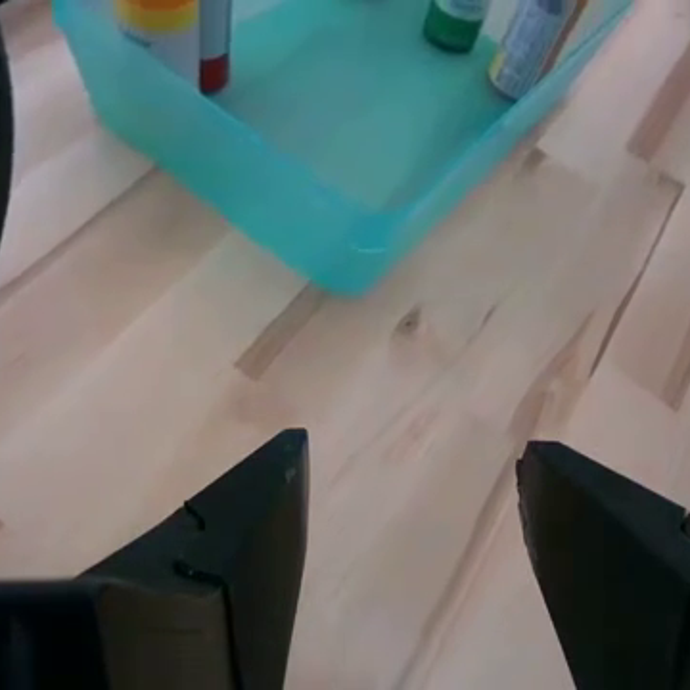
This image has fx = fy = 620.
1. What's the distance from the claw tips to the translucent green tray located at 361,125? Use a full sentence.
The translucent green tray located at 361,125 lies roughly 0.270 m from the fingertips.
